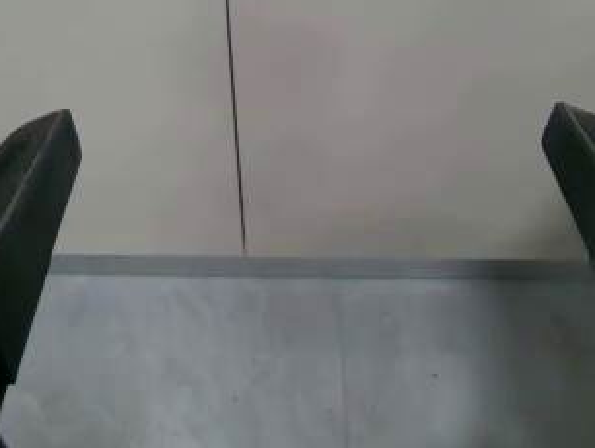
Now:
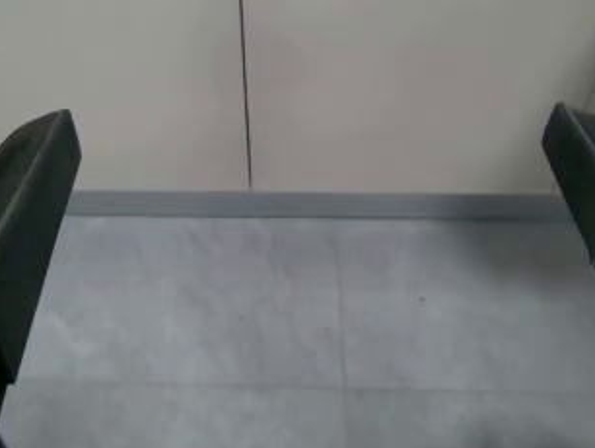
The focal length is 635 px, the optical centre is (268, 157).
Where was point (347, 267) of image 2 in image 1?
[352, 336]
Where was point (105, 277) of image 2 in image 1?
[86, 348]
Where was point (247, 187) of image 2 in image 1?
[242, 252]
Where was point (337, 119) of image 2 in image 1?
[342, 184]
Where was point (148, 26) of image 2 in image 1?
[126, 86]
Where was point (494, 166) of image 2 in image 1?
[517, 231]
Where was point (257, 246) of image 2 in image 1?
[253, 310]
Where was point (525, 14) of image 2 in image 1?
[559, 74]
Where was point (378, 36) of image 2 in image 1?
[389, 97]
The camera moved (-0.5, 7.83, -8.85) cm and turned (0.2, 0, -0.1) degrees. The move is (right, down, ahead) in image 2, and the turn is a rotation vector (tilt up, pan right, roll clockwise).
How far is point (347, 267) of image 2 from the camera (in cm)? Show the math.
Match in image 1: (352, 336)
Lens distortion: small
Corrected for the turn = (352, 336) rotated by (-0.2, 0, 0.1) degrees = (352, 339)
Shift in y = 339 − 267 = 72 px
Pixels from centre = 339 − 157 = 182 px
Depth = (focal length × move down − pixels from centre × move ahead) ÷ shift = (635 × 7.83 − 182 × (-8.85)) ÷ 72 = (4972.05 − (-1610.7)) ÷ 72 = 6582.75 ÷ 72 = 91.4 cm
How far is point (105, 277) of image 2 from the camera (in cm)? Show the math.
Match in image 1: (86, 348)
Lens distortion: small
Corrected for the turn = (86, 348) rotated by (-0.2, 0, 0.1) degrees = (85, 350)
Shift in y = 350 − 277 = 73 px
Pixels from centre = 350 − 157 = 193 px
Depth = (focal length × move down − pixels from centre × move ahead) ÷ shift = (635 × 7.83 − 193 × (-8.85)) ÷ 73 = (4972.05 − (-1708.05)) ÷ 73 = 6680.1 ÷ 73 = 91.5 cm
